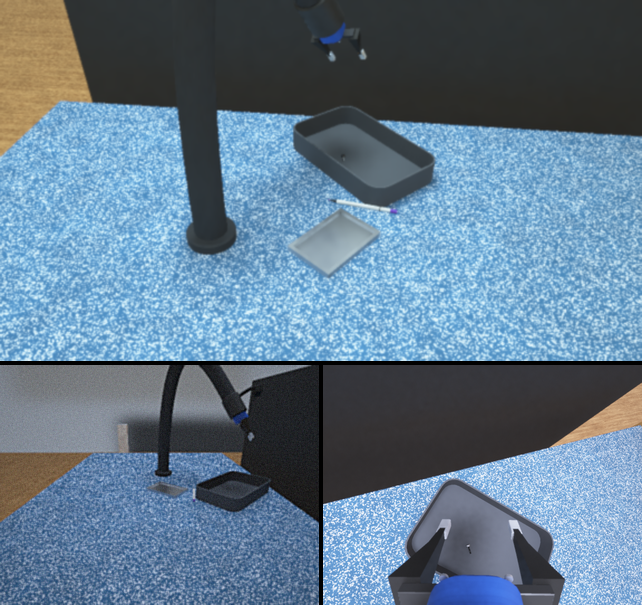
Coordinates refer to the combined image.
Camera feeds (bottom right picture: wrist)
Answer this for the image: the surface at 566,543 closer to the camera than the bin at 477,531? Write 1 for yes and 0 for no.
0
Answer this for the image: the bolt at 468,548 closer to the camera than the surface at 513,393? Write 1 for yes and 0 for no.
1
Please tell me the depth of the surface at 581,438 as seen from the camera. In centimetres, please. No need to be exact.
164 cm
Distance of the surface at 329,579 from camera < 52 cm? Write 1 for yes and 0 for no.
1
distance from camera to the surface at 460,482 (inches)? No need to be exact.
14 in
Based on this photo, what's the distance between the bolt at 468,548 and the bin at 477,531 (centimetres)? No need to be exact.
4 cm
